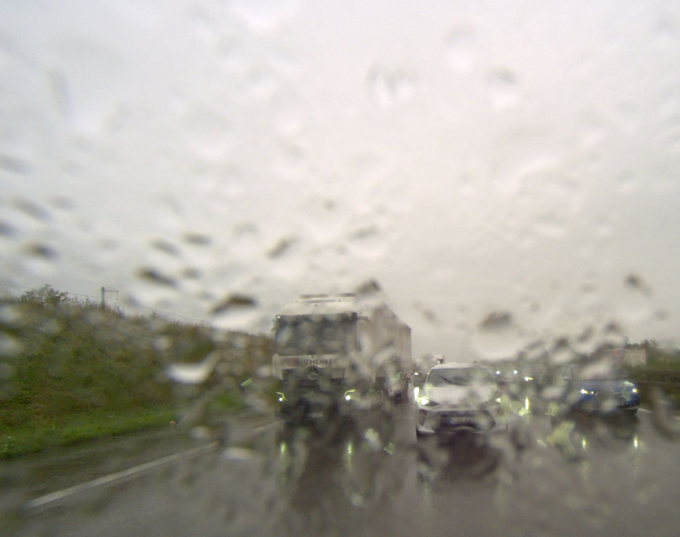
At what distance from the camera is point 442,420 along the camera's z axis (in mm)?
7910

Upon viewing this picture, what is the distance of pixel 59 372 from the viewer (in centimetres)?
1856

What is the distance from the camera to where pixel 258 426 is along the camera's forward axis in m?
14.1

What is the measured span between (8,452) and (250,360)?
23.9 m

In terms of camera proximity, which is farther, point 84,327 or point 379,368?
point 84,327

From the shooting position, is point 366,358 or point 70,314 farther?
point 70,314

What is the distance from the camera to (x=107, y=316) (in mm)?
26700

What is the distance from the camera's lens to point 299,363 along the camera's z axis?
12854mm

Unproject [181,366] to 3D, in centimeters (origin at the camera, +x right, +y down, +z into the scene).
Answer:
(-746, 494, 2458)

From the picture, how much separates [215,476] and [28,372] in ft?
42.5

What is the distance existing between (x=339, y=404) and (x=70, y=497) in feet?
21.5

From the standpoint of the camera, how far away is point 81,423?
1602cm

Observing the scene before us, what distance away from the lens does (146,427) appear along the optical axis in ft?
46.6

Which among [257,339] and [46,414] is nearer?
[46,414]

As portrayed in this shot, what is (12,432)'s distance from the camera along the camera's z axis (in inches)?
558

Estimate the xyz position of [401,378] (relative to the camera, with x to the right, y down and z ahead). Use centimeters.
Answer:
(297, 515, 2154)

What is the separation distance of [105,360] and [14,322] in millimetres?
3218

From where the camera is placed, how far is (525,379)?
23.6 metres

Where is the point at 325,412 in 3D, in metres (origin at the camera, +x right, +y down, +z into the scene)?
(-0.38, 3.92, 12.58)

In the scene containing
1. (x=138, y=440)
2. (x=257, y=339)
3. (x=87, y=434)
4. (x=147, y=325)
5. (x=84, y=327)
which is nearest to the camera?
(x=87, y=434)

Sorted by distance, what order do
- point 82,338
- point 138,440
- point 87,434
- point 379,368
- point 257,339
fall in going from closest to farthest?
1. point 87,434
2. point 138,440
3. point 379,368
4. point 82,338
5. point 257,339

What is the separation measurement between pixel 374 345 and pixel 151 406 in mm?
10266

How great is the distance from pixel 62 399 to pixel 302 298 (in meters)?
8.31
